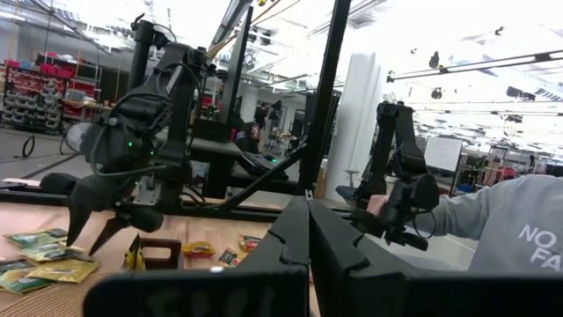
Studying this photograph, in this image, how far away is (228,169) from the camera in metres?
1.022

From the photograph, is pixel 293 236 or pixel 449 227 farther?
pixel 449 227

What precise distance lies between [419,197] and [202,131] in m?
0.916

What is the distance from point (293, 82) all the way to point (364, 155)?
1983 millimetres

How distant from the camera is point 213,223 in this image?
0.708 m

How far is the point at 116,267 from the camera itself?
1.485 ft

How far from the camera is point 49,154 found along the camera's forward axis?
334.4 cm

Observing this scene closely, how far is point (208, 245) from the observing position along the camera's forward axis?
58.2cm

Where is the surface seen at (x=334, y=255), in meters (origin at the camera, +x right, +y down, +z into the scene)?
(0.012, 0.023, 0.068)

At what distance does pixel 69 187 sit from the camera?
45.8 centimetres

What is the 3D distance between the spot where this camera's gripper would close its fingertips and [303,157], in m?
0.696

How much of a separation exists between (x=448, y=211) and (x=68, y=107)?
5.010 metres

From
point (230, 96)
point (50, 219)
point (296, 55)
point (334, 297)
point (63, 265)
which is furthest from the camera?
point (296, 55)

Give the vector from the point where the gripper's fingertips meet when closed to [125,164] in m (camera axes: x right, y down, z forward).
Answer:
(-0.248, -0.014, 0.316)

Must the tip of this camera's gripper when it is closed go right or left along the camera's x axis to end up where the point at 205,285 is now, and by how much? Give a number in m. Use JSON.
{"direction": "left", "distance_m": 0.020}

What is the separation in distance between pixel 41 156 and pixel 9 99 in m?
1.335

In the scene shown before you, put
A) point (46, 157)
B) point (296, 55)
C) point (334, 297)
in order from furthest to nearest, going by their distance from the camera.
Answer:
point (296, 55) → point (46, 157) → point (334, 297)

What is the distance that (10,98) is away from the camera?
3795 mm

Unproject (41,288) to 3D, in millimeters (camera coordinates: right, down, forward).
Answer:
(-316, 166, 368)

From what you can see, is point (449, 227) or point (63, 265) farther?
point (449, 227)

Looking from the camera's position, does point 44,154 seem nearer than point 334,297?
No

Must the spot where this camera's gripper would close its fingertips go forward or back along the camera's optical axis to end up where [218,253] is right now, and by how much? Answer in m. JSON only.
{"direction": "forward", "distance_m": 0.452}

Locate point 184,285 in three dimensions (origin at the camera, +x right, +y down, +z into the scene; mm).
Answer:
(-13, 16, 36)

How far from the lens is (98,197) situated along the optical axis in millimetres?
409

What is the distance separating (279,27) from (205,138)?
13.109 ft

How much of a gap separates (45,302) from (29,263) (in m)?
0.097

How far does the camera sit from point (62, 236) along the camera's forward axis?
50.4 cm
